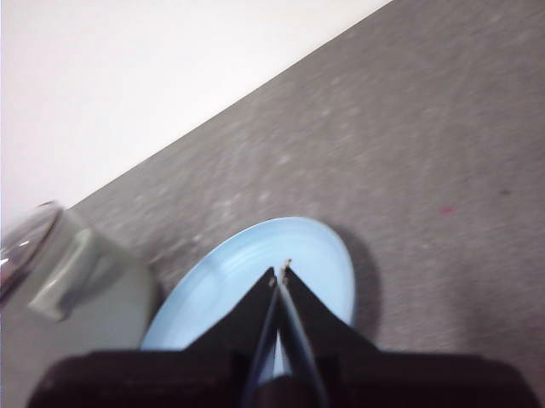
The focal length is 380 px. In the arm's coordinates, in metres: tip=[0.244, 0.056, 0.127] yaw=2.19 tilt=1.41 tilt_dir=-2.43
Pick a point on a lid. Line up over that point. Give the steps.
Lid: at (23, 237)
Going straight down, the gripper lands: below the image
Error right in the image ≈ -0.319 m
Error up in the image ≈ 0.236 m
Image right, in the arm's axes = (cos(yaw), sin(yaw)) = (cos(2.19), sin(2.19)) = (-0.580, 0.814)
Image up, in the arm's axes = (-sin(yaw), cos(yaw)) = (-0.814, -0.580)
Move = error right × image right + error up × image up = -0.319 × (-0.580, 0.814) + 0.236 × (-0.814, -0.580) = (-0.007, -0.397) m
Target = tip + move = (0.244, 0.056) + (-0.007, -0.397) = (0.237, -0.341) m
Distance to move = √((-0.007)² + (-0.397)²) = 0.397 m
Lined up already (within 0.02 m)? 0.397 ≥ 0.02, so no
